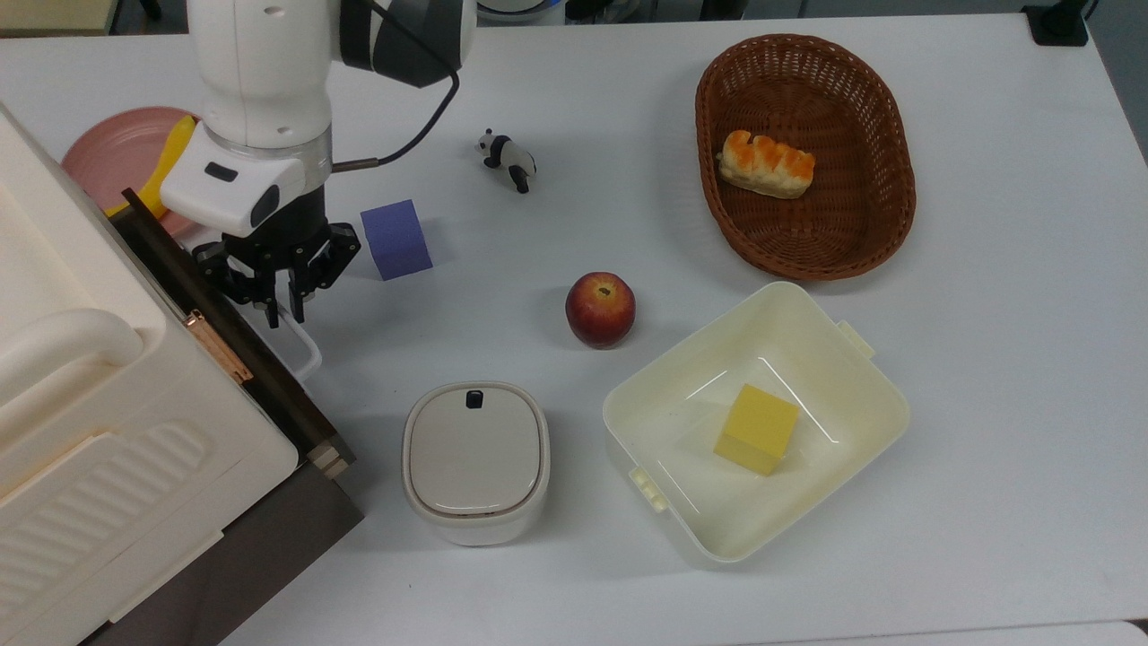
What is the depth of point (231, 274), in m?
0.668
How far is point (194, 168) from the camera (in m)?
0.540
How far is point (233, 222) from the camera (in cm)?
53.1
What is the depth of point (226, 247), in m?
0.638
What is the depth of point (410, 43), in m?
0.563
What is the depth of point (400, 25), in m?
0.556
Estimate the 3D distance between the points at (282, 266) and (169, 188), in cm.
15.0
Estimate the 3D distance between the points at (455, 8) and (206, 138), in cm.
19.4
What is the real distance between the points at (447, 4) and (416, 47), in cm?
3.6
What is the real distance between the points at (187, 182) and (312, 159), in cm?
8.3
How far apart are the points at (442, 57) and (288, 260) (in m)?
0.222
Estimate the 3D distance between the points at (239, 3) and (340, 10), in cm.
9.7
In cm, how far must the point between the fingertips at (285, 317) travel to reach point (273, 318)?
2.2
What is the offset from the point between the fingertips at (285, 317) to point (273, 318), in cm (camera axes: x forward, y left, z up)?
-2.2, 0.3, -0.2
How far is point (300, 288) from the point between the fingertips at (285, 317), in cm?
5.2
